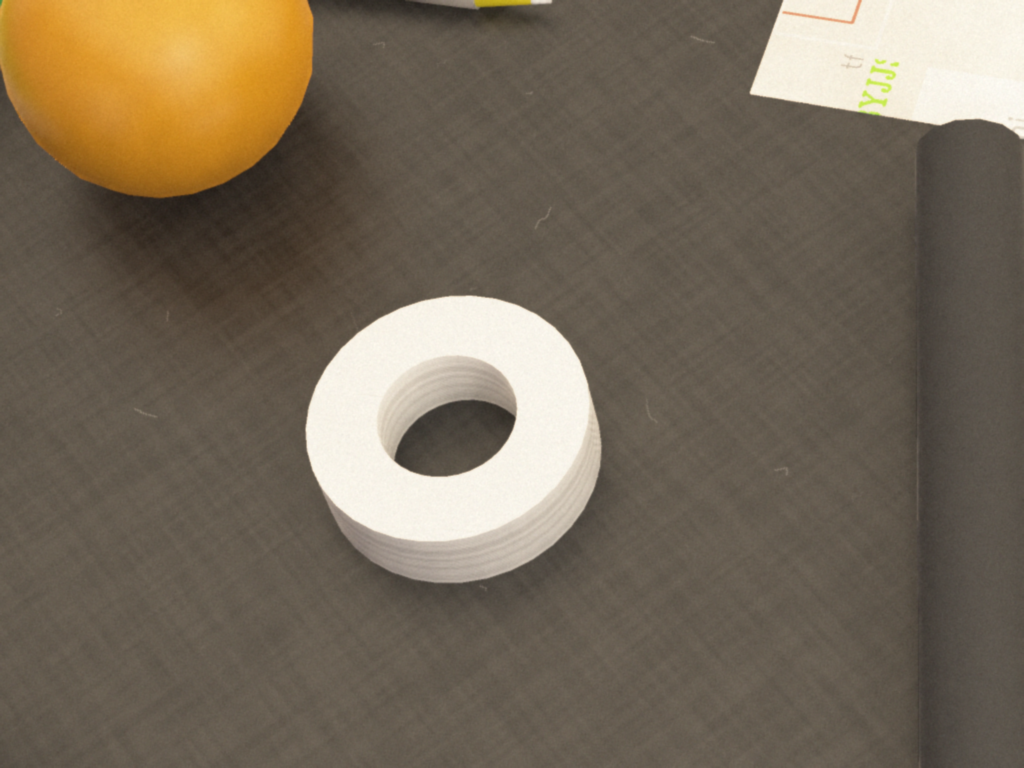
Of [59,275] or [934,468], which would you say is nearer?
[934,468]

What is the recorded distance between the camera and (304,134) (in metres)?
0.697

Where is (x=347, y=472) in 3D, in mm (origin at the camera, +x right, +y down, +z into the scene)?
(-36, 20, 618)

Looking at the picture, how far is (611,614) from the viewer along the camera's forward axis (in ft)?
1.999

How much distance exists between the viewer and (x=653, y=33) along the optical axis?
695 millimetres

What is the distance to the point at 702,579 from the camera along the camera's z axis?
2.002 ft

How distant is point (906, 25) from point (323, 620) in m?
0.207

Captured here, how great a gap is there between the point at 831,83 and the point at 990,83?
0.038 meters

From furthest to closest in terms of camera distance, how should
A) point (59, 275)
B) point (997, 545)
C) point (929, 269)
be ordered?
point (59, 275), point (929, 269), point (997, 545)

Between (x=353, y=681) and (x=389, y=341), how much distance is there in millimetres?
79

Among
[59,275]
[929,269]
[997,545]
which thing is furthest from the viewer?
[59,275]

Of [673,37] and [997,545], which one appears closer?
[997,545]

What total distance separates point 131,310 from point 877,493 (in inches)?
7.41

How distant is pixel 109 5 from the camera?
639 millimetres

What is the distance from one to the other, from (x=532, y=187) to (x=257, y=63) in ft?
0.245

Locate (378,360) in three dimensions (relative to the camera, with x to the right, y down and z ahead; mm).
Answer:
(-30, -5, 633)

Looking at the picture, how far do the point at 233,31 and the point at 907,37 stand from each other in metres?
0.165

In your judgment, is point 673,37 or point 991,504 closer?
point 991,504

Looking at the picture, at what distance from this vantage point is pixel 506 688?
60.4 cm

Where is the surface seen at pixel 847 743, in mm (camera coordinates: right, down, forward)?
(70, 75, 584)

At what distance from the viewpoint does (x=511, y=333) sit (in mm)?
631

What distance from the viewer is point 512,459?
2.009ft

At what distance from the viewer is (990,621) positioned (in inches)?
22.24
